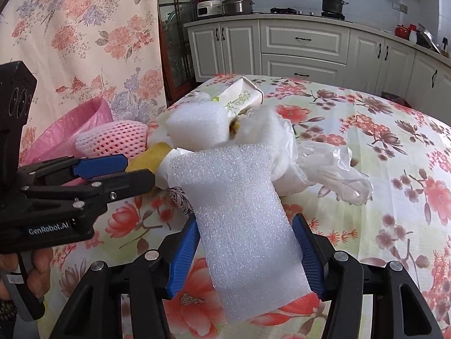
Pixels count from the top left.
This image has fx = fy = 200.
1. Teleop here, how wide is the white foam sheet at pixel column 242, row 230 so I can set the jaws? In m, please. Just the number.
0.050
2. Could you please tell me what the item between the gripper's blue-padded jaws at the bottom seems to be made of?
It seems to be made of white plastic foam.
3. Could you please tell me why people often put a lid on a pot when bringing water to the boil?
A lid keeps the heat in, so the water boils faster.
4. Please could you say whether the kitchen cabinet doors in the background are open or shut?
They are shut.
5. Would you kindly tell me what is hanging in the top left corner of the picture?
It is a pale pink curtain or cloth with a floral pattern.
